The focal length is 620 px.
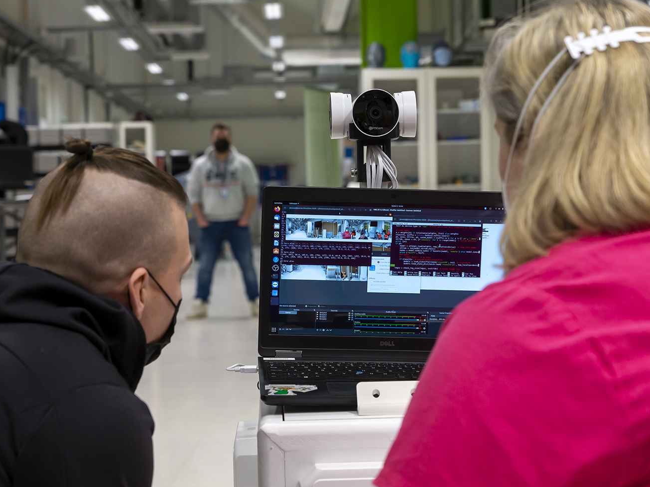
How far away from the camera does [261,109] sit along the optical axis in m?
16.2

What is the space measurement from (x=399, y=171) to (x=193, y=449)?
425cm

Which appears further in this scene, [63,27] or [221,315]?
[63,27]

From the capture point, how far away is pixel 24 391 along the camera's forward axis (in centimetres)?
68

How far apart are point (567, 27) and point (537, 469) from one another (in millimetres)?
386

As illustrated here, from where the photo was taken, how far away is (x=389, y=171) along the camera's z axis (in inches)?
47.8

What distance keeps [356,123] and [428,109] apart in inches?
205

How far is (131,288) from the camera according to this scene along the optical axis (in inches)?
35.7

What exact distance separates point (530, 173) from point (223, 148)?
4.67 metres

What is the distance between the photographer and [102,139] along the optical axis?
7.26 m

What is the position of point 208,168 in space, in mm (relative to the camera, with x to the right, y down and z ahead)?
(-958, -620, 5110)

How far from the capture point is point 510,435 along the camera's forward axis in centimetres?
46

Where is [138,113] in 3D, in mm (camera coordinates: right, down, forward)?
(-2690, -1879, 8906)

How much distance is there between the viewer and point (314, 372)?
1.04 meters

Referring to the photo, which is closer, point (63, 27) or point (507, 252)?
point (507, 252)

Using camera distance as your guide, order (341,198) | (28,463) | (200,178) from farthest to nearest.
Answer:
1. (200,178)
2. (341,198)
3. (28,463)

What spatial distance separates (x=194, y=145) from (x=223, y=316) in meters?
11.9

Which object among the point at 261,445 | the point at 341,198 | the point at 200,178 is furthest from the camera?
the point at 200,178

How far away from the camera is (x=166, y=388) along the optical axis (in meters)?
3.26

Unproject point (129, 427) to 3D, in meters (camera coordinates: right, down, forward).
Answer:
(-0.23, 0.22, 0.73)

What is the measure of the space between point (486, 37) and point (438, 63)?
516mm

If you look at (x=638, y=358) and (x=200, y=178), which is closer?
(x=638, y=358)

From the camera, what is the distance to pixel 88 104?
1319 centimetres
